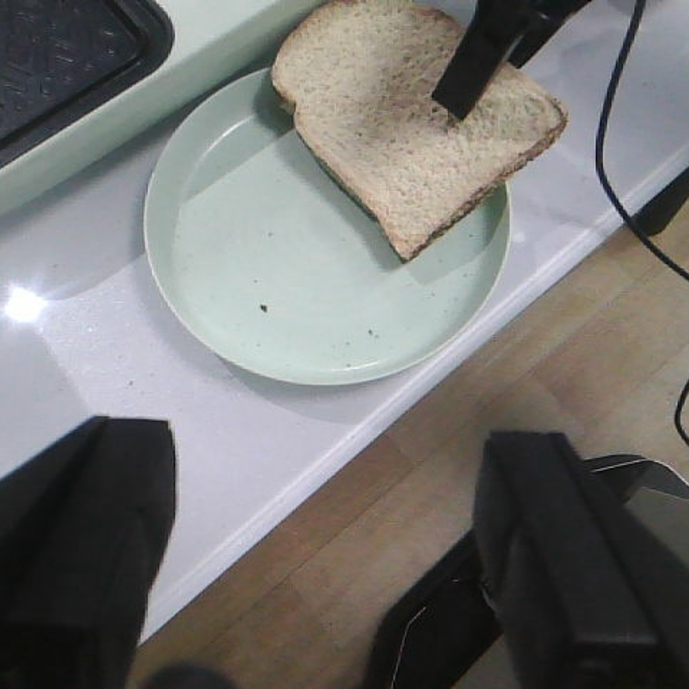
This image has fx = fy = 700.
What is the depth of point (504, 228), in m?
0.36
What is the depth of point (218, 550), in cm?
32.4
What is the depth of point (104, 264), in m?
0.37
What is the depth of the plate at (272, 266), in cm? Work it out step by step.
Actual size ~ 17.7 cm
Edge pixels: (155, 170), (467, 324)
Apparent size = sqrt((467 - 155)**2 + (324 - 170)**2) = 348 px
Distance = focal length * actual size / apparent size = 700 * 17.7 / 348 = 35.6 cm
